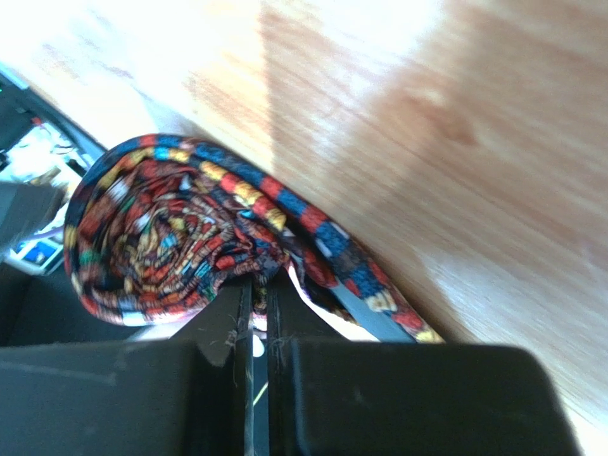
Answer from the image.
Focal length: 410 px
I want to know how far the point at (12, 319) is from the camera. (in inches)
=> I'd say 7.5 in.
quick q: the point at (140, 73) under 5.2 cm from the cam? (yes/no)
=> No.
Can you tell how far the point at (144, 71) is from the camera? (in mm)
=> Estimated at 107 mm.
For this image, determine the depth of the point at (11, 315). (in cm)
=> Around 18.8 cm.
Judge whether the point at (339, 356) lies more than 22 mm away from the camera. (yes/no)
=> Yes.
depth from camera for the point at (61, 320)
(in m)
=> About 0.187 m from the camera.
